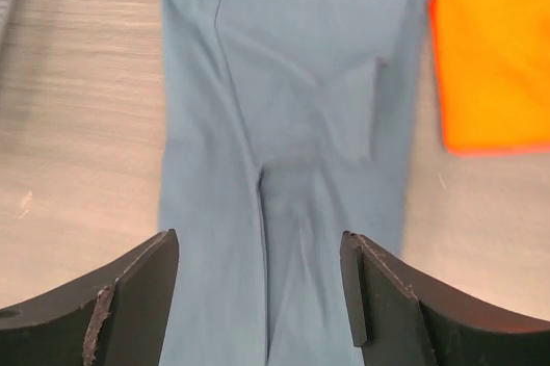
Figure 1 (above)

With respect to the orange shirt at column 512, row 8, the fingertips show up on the left side of the frame.
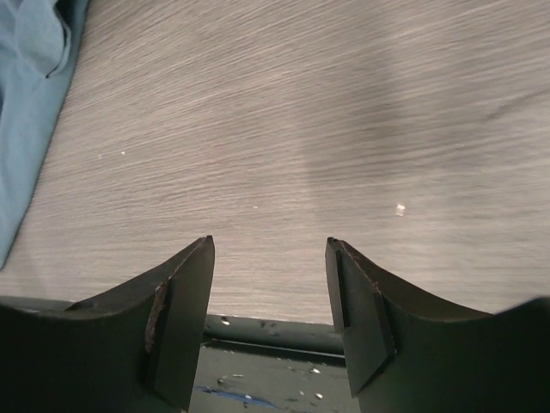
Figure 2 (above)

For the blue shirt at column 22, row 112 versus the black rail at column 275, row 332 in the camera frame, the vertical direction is up.
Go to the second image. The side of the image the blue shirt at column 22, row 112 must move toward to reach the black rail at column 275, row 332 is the right.
